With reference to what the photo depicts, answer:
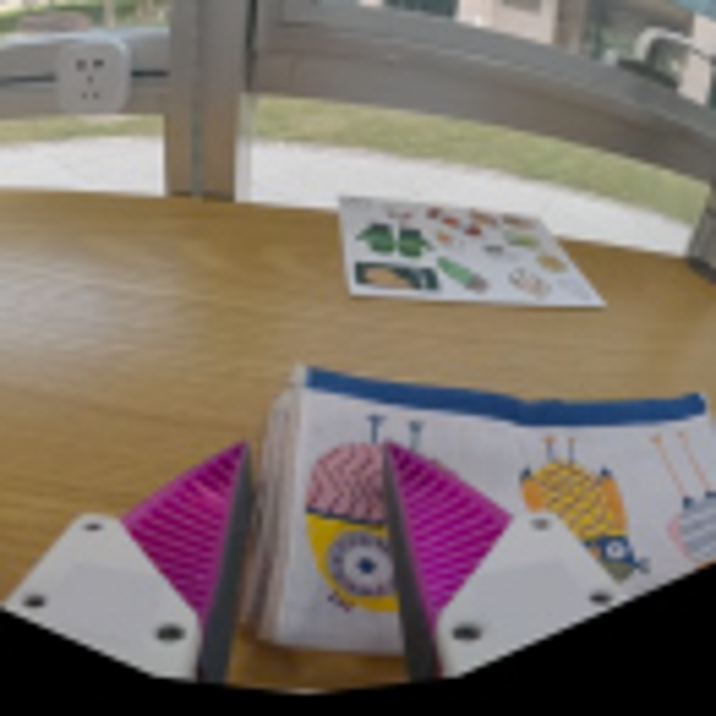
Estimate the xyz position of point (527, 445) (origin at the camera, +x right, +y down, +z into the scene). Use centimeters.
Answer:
(8.7, 4.8, 23.3)

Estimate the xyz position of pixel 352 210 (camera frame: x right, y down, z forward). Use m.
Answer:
(-0.004, -0.127, 0.401)

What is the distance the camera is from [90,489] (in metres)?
0.180

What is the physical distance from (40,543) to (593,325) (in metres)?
0.366

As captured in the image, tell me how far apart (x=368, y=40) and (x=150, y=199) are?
9.52 inches

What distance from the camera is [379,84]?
15.21 inches

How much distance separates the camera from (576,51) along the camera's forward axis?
398mm

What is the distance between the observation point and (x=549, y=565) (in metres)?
0.090

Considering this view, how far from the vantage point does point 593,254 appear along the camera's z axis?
1.376 ft

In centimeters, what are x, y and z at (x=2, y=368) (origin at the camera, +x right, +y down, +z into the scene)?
(-19.3, 1.6, 21.2)

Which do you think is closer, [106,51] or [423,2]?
[106,51]

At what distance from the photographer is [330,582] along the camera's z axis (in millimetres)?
166

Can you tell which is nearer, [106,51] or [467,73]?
[106,51]

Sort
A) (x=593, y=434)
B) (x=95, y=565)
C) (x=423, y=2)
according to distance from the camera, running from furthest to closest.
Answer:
(x=423, y=2) > (x=593, y=434) > (x=95, y=565)

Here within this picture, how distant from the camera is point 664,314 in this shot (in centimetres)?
36.0

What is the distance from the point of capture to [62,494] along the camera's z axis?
175mm

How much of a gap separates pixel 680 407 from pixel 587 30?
400mm

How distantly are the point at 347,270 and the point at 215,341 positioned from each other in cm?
11.5

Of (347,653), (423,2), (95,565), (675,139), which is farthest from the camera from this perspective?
(675,139)

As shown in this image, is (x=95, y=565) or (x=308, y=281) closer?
(x=95, y=565)

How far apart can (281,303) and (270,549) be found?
6.58 inches

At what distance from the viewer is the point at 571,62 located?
39.2 cm

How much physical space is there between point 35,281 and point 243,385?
0.559 feet
